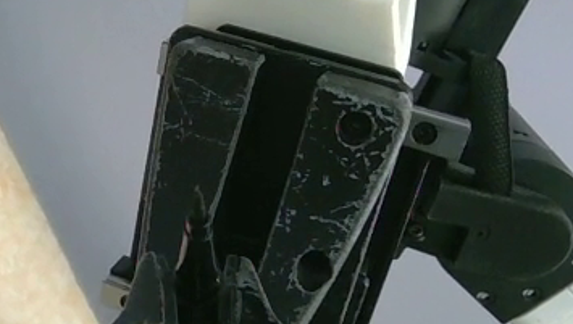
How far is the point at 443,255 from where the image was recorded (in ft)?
0.84

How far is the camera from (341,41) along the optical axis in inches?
7.05

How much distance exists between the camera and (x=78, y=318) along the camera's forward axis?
0.63m

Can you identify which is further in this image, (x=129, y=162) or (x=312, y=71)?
(x=129, y=162)

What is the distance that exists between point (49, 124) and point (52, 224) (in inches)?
4.13

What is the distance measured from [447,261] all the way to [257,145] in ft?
0.39

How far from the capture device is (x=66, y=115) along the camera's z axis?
707mm

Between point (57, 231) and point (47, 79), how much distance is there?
6.22 inches

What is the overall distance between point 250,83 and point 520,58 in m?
0.54

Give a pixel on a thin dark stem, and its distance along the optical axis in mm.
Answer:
[200, 255], 138 mm

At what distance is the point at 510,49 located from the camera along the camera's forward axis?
25.50 inches

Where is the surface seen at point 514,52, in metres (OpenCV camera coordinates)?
(0.199, -0.097, 0.648)

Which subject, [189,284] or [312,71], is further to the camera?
[312,71]

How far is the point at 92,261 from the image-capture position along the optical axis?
710mm

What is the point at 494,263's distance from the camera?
256mm

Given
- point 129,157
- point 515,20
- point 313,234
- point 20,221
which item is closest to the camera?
point 313,234

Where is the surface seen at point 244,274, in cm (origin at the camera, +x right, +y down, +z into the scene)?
(-0.8, 2.1, 13.0)

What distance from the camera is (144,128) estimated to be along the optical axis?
0.70 m
